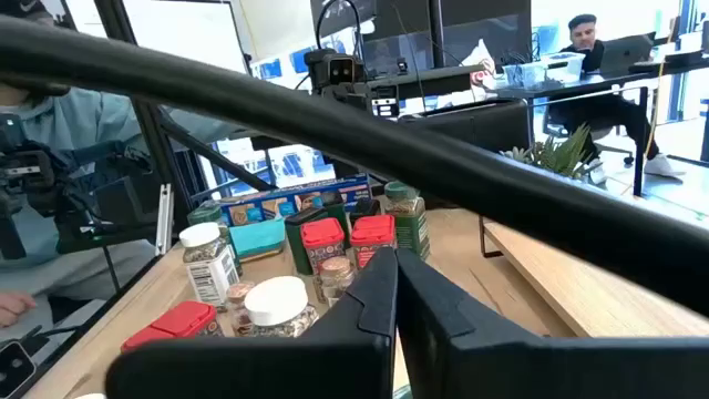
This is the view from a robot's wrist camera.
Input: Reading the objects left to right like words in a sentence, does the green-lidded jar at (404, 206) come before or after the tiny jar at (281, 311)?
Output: after
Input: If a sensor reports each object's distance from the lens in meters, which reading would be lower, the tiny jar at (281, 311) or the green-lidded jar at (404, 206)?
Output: the tiny jar
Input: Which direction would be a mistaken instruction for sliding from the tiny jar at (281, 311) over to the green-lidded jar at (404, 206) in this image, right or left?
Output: left
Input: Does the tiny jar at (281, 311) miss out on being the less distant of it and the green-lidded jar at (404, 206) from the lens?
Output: no
